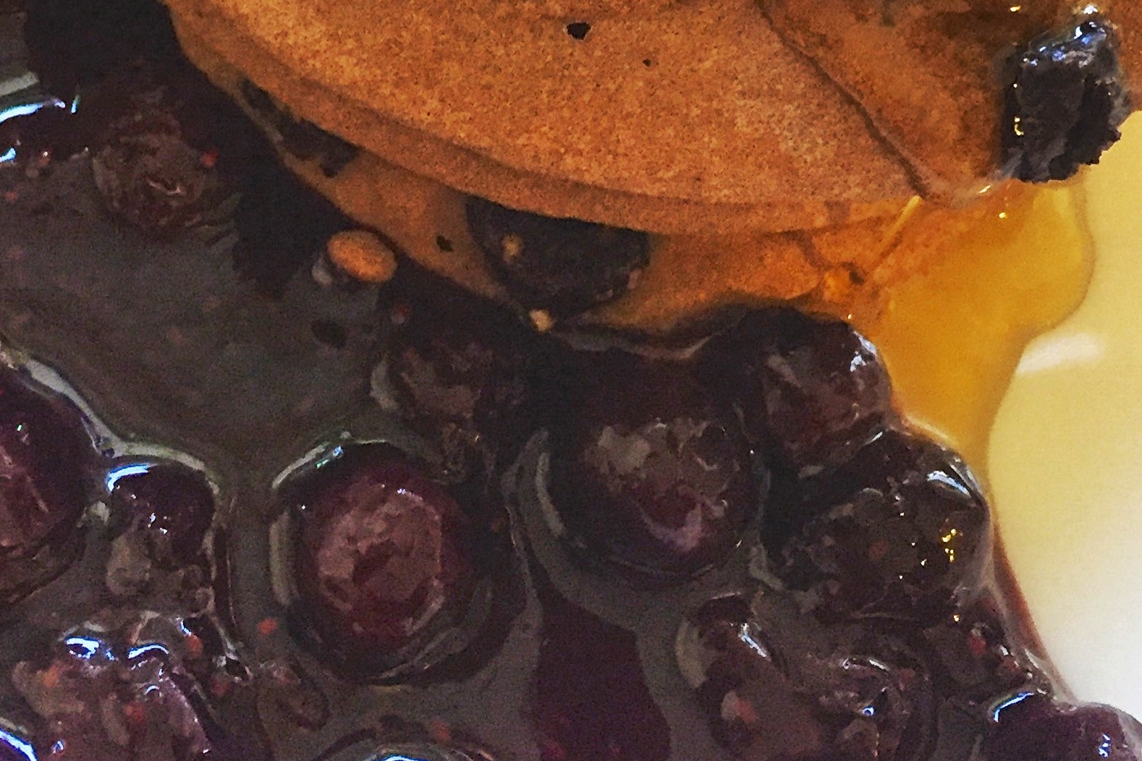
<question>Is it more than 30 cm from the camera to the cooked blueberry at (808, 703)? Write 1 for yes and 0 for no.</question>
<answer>0</answer>
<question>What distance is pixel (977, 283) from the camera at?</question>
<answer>16.0 cm</answer>
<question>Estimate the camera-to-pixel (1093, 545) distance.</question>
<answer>15.4 cm</answer>
